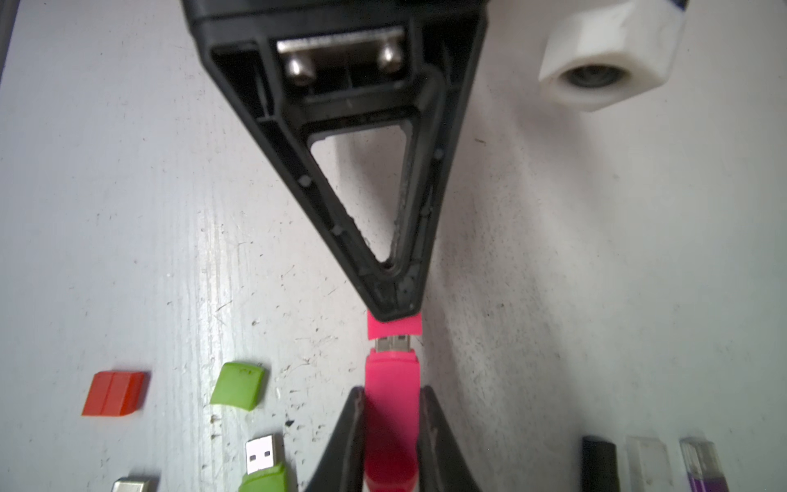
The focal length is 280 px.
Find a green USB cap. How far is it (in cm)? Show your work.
Location: (236, 392)
Endpoints: (216, 381), (259, 390)
Span in the image = √((259 - 216)² + (390 - 381)²) = 44 px
Physical span ≈ 2.0 cm
Depth = focal length · physical span / span in the image = 280 · 2.0 / 44 = 12.7 cm
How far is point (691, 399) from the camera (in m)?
0.166
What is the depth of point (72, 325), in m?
0.132
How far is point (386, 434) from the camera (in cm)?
9.0
